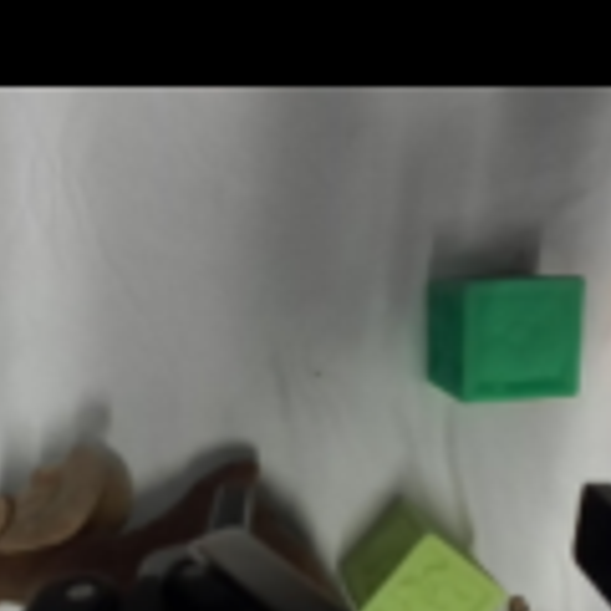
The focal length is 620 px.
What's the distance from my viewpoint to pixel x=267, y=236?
32.2 cm
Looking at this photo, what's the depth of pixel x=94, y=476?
27.0 cm
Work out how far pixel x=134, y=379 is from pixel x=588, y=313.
24.6 cm
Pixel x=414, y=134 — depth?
32.9 cm
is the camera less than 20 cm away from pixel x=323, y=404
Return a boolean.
false
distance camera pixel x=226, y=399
32.2 cm
